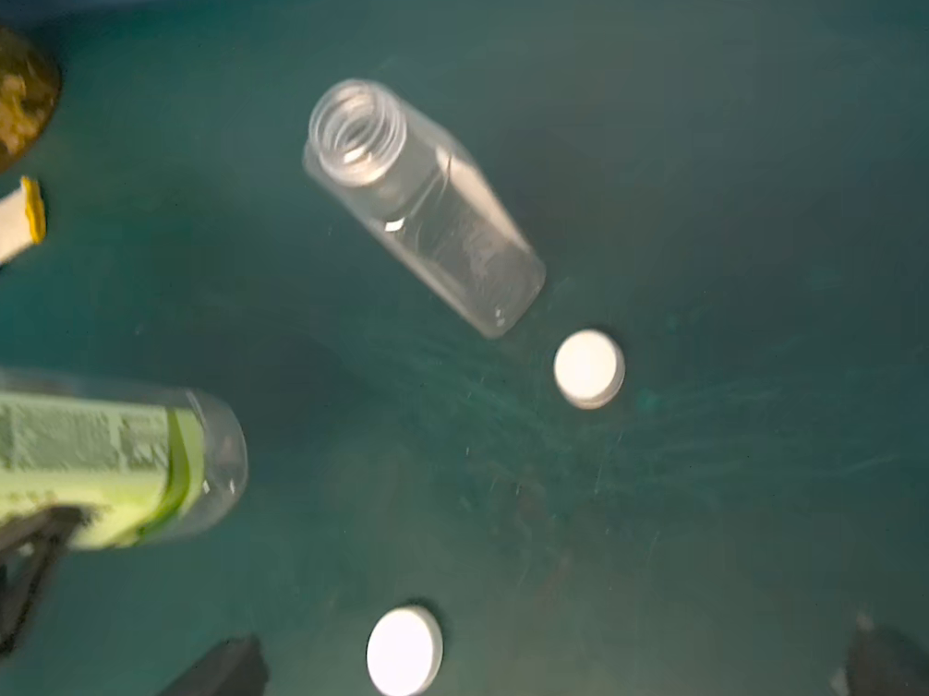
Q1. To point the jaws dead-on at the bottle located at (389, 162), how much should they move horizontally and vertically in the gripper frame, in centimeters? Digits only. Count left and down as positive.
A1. [+7.7, -2.4]

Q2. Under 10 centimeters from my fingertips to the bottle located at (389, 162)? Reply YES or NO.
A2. NO

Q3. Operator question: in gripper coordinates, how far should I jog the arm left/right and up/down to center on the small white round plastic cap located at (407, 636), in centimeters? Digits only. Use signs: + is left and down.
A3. [+8.5, +21.4]

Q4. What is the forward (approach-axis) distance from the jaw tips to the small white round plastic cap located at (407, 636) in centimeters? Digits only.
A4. 17.5

